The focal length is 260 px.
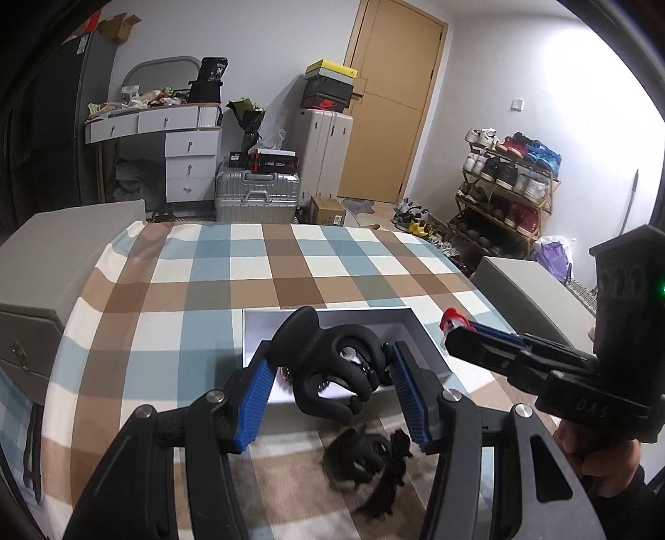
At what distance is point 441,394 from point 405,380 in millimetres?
17

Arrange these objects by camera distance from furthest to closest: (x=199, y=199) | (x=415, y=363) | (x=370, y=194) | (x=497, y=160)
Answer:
(x=370, y=194), (x=199, y=199), (x=497, y=160), (x=415, y=363)

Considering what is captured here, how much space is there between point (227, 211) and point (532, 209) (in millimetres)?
1749

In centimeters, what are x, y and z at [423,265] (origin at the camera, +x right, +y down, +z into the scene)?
(19.1, -3.9, 51.9)

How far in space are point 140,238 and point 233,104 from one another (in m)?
1.500

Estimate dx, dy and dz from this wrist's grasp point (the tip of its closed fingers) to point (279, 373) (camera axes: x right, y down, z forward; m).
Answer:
(-0.054, 0.057, 0.117)

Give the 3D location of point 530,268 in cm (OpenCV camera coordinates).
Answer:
(57.0, -4.4, 57.6)

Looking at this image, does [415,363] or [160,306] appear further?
[160,306]

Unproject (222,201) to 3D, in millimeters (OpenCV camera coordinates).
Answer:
(-610, -453, 1261)

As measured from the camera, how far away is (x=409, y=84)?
1727mm

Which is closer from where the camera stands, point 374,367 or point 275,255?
point 374,367

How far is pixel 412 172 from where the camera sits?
7.603 ft

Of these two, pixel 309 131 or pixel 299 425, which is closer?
pixel 299 425

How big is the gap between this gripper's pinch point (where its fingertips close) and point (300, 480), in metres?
0.134

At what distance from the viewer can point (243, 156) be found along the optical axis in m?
1.300

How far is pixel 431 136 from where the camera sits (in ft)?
6.755

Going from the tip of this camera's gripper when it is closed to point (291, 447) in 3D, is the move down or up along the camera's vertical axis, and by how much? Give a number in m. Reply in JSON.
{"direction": "down", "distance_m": 0.108}

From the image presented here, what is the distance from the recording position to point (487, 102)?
4.496 feet

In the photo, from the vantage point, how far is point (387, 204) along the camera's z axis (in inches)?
95.99

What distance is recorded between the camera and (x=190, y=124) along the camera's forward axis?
3.595 feet

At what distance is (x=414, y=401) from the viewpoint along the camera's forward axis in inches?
3.06

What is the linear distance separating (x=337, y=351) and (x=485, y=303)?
18.10 inches

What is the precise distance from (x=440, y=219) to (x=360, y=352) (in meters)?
2.289

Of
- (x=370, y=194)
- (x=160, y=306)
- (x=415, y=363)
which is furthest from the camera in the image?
(x=370, y=194)

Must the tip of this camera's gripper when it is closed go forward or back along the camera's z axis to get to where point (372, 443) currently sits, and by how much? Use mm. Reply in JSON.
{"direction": "forward", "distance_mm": 48}

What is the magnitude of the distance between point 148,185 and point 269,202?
939 millimetres

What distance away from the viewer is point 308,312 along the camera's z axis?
0.110 metres
